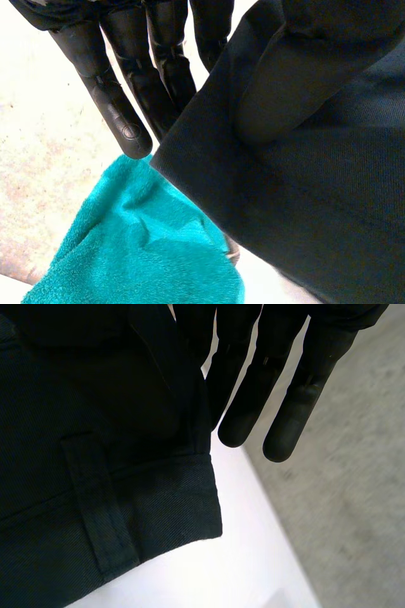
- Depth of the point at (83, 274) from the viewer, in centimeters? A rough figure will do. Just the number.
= 27
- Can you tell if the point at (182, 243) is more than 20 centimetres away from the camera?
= Yep.
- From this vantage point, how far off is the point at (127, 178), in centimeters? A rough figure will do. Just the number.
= 36
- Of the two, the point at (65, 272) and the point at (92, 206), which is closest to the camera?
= point at (65, 272)
